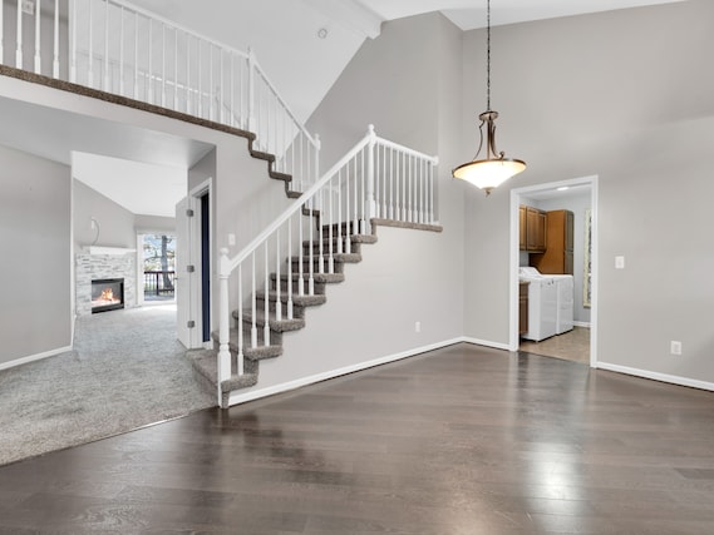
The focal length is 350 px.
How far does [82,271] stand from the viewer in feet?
23.2

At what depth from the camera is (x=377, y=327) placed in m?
3.65

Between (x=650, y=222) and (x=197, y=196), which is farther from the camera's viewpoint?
(x=197, y=196)

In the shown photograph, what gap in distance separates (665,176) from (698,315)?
4.18 ft

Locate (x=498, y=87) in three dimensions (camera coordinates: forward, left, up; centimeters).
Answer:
(427, -174, 222)

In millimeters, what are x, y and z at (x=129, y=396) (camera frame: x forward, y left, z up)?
(2822, 1867, -1063)

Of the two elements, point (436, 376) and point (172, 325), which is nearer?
point (436, 376)

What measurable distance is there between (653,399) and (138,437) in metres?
3.79

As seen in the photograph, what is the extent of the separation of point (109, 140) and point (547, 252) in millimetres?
6487

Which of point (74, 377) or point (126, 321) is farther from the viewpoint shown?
point (126, 321)

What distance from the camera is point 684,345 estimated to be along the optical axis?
10.3ft

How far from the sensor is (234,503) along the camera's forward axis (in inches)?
61.8

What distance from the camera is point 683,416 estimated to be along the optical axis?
97.7 inches

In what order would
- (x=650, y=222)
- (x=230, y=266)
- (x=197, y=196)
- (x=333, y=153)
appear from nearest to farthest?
(x=230, y=266), (x=650, y=222), (x=197, y=196), (x=333, y=153)

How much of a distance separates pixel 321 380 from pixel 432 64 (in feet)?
13.0

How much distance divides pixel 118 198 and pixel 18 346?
5000mm

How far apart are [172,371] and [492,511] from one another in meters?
3.15

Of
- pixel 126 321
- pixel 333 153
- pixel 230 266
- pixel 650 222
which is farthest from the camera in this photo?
pixel 126 321

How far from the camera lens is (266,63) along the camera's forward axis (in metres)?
5.19

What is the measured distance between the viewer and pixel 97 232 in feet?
24.8

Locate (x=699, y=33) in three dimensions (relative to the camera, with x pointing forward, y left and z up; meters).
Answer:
(3.06, -2.99, 2.05)

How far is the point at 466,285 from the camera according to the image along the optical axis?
4620 mm

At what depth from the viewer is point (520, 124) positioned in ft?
13.5
